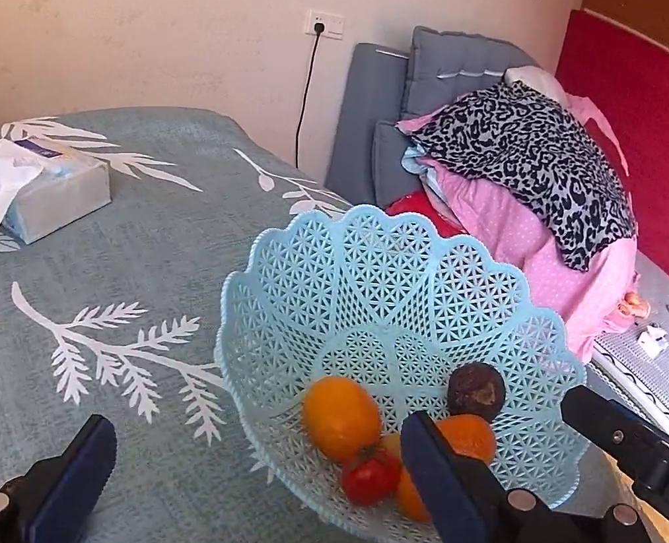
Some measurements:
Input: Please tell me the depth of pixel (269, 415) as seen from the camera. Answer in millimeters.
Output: around 176 millimeters
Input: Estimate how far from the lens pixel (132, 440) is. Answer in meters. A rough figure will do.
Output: around 0.16 meters
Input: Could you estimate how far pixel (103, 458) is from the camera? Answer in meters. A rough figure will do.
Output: around 0.09 meters
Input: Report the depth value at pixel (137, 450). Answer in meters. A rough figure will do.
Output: around 0.16 meters
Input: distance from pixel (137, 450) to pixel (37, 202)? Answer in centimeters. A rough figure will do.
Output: around 20 centimeters
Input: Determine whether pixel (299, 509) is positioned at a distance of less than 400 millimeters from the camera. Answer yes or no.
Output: yes
